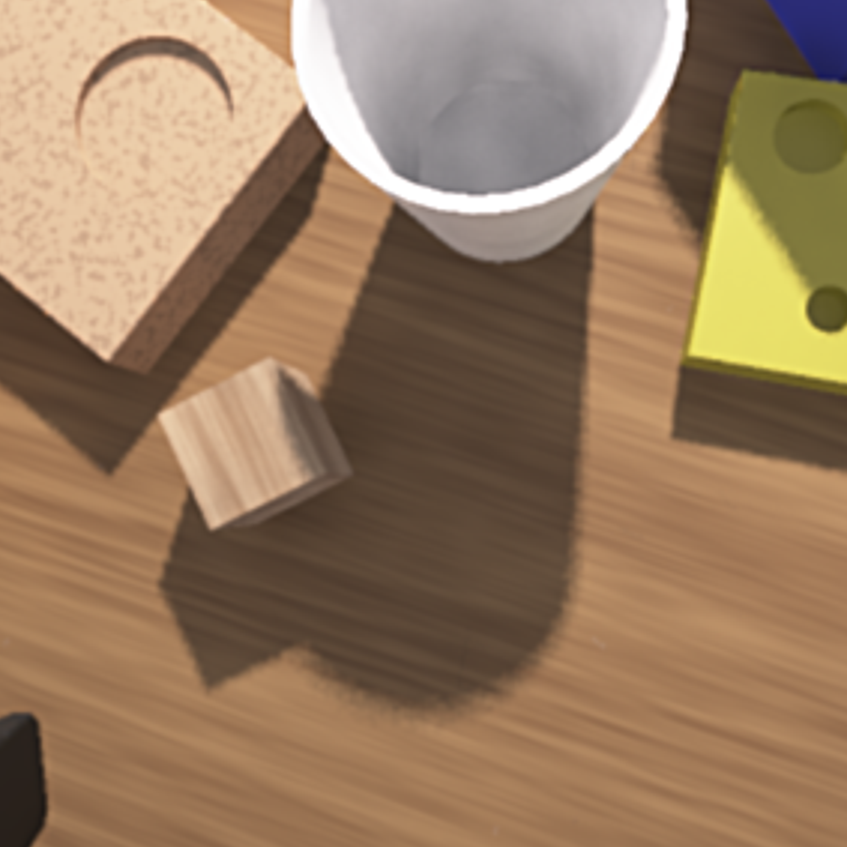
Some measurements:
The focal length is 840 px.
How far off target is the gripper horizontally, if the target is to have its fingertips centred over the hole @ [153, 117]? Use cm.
17.5
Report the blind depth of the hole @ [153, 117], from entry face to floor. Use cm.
0.4
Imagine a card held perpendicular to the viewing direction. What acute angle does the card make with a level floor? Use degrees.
9
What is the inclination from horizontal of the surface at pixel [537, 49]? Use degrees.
81
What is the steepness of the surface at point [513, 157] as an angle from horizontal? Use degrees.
0
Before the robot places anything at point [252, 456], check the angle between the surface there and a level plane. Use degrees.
0
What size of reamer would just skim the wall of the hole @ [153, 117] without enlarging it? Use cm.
4.9
